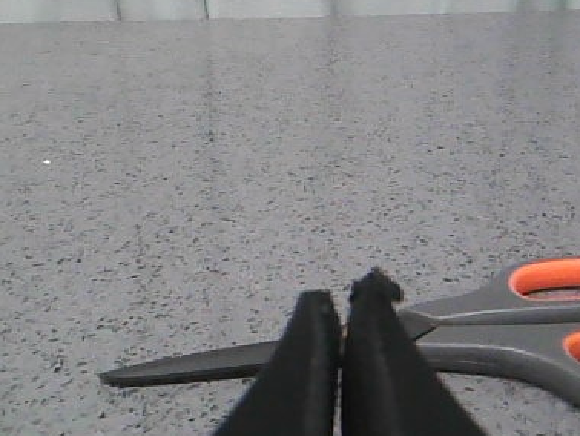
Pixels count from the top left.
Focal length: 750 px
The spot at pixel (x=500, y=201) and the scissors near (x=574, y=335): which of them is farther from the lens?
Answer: the spot at pixel (x=500, y=201)
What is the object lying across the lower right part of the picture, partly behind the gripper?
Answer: A pair of scissors
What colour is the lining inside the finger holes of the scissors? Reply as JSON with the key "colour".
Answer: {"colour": "orange"}
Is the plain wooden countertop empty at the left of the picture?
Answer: The countertop isn't wooden; it's speckled grey.
